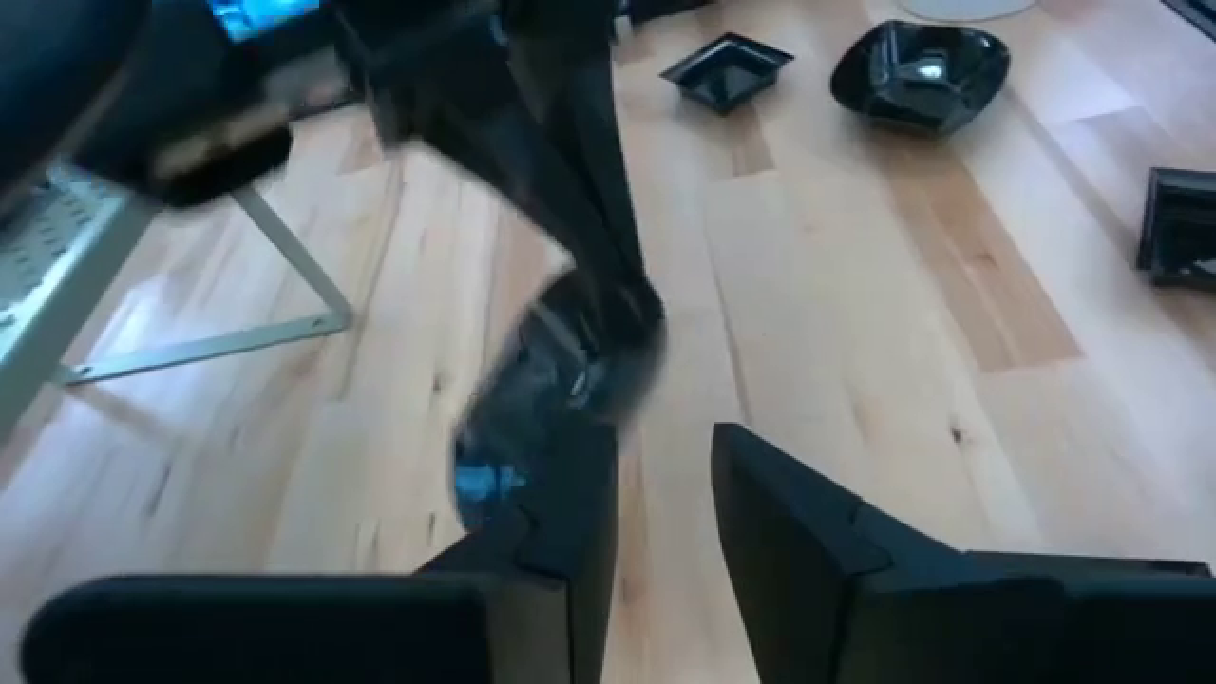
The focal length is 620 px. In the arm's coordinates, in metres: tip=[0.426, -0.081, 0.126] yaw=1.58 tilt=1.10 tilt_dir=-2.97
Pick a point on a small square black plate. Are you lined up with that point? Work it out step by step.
Small square black plate: pixel (1175, 255)
Going straight down, the gripper lands at: (759, 655)
Error right in the image ≈ 0.182 m
Error up in the image ≈ 0.128 m
Image right, in the arm's axes = (cos(yaw), sin(yaw)) = (cos(1.58), sin(1.58)) = (-0.009, 1.000)
Image up, in the arm's axes = (-sin(yaw), cos(yaw)) = (-1.000, -0.009)
Move = error right · image right + error up · image up = 0.182 · (-0.009, 1.000) + 0.128 · (-1.000, -0.009) = (-0.130, 0.181) m
New position = tip + move = (0.426, -0.081) + (-0.130, 0.181) = (0.296, 0.100) m
Length of the move = √((-0.130)² + 0.181²) = 0.223 m
Lined up (within 0.02 m)? 0.223 ≥ 0.02, so no
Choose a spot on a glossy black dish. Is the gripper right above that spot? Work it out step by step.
Glossy black dish: pixel (918, 76)
Going straight down, the gripper lands at: (759, 655)
Error right in the image ≈ 0.127 m
Error up in the image ≈ 0.262 m
Image right, in the arm's axes = (cos(yaw), sin(yaw)) = (cos(1.58), sin(1.58)) = (-0.009, 1.000)
Image up, in the arm's axes = (-sin(yaw), cos(yaw)) = (-1.000, -0.009)
Move = error right · image right + error up · image up = 0.127 · (-0.009, 1.000) + 0.262 · (-1.000, -0.009) = (-0.263, 0.125) m
New position = tip + move = (0.426, -0.081) + (-0.263, 0.125) = (0.163, 0.044) m
Length of the move = √((-0.263)² + 0.125²) = 0.291 m
Lined up (within 0.02 m)? 0.291 ≥ 0.02, so no
